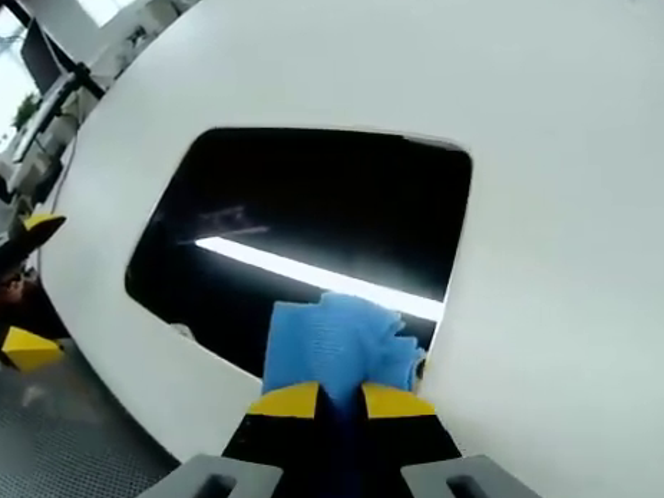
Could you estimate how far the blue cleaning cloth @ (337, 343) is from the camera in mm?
110

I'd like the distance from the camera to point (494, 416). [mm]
111

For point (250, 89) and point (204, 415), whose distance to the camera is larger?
point (250, 89)

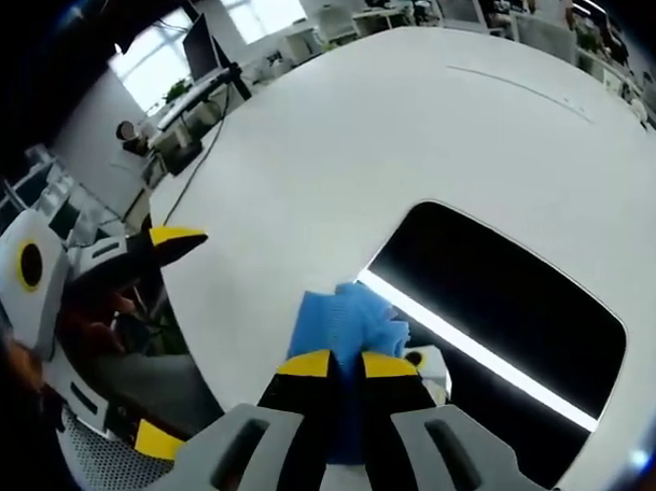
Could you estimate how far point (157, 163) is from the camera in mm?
1626

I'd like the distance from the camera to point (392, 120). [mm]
240

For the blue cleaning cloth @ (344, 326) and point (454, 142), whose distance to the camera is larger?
point (454, 142)

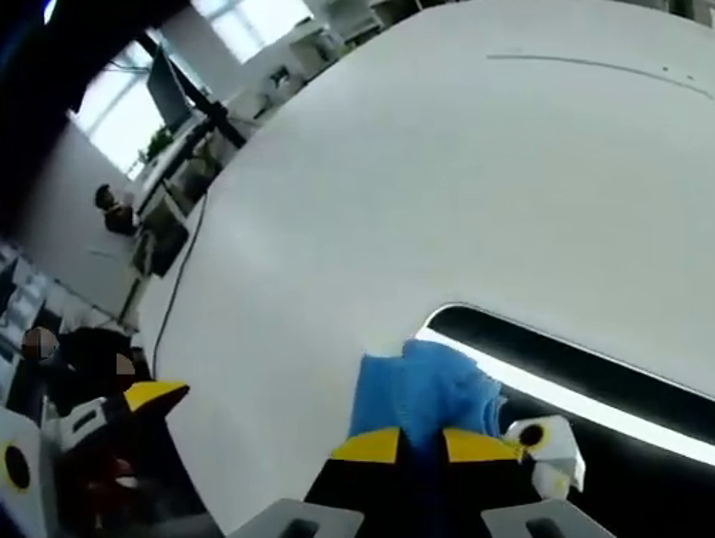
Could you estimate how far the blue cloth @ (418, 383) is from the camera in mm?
107

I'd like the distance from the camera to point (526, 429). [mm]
97

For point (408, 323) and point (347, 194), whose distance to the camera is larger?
point (347, 194)

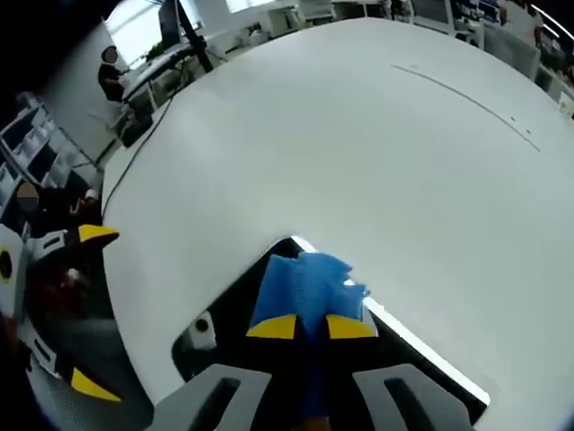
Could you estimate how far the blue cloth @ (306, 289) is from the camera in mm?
110

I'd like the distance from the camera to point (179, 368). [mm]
128

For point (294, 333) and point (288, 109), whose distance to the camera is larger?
point (288, 109)

